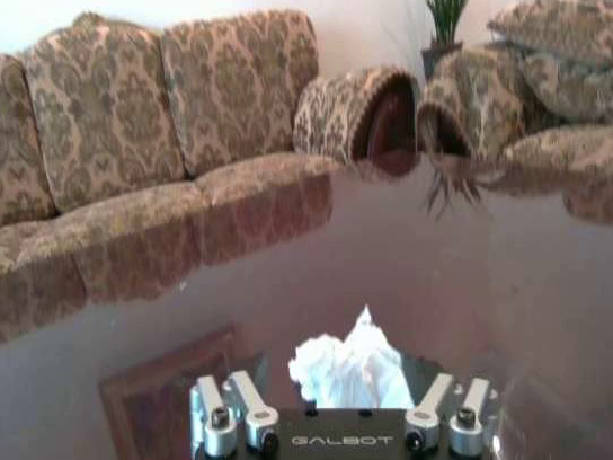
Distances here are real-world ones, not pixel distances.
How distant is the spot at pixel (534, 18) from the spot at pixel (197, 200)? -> It's about 46.1 in.
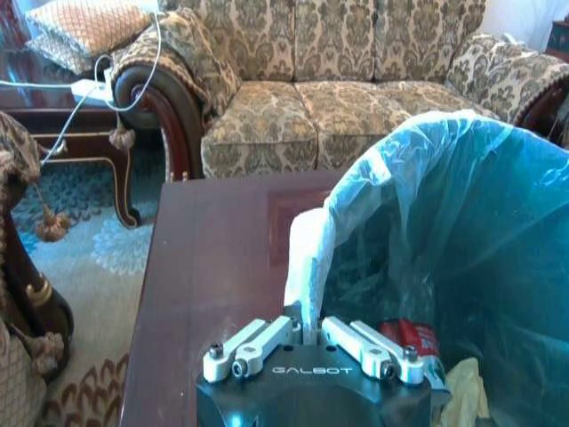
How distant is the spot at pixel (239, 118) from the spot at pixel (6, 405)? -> It's about 40.0 in.
